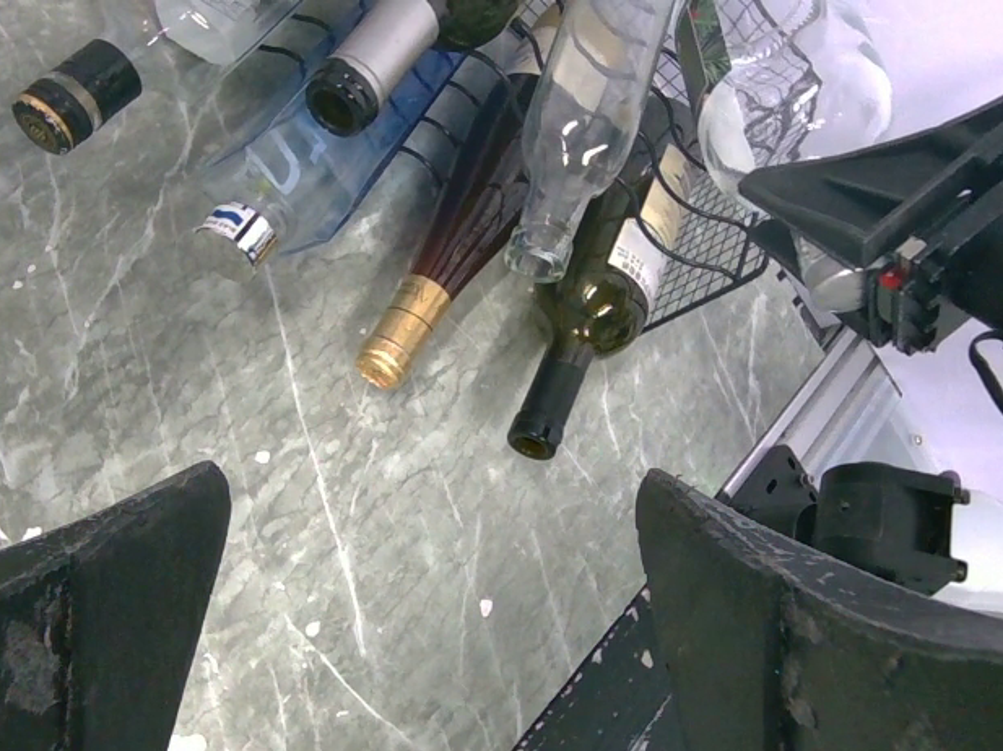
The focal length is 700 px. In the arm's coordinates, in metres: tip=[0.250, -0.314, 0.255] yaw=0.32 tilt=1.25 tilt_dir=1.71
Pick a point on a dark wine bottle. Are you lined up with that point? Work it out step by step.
Dark wine bottle: at (595, 304)
Going straight down, the gripper lands at: (211, 558)
Offset right in the image ~ 0.194 m
Offset up in the image ~ 0.157 m
Image right, in the arm's axes = (cos(yaw), sin(yaw)) = (cos(0.32), sin(0.32)) = (0.949, 0.315)
Image up, in the arm's axes = (-sin(yaw), cos(yaw)) = (-0.315, 0.949)
Move = offset right * image right + offset up * image up = 0.194 * (0.949, 0.315) + 0.157 * (-0.315, 0.949) = (0.135, 0.210) m
Target = tip + move = (0.250, -0.314) + (0.135, 0.210) = (0.385, -0.104) m
Distance to move = sqrt(0.135**2 + 0.210**2) = 0.250 m
Lined up (within 0.02 m)? 0.250 >= 0.02, so no
